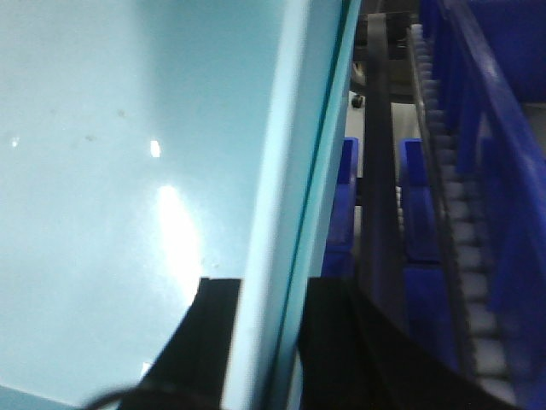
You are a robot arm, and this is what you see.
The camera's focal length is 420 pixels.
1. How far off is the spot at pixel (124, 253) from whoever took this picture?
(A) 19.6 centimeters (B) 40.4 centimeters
A
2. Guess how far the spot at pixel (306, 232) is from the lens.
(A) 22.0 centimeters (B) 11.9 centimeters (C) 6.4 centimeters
B
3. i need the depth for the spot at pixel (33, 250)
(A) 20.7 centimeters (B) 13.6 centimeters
A
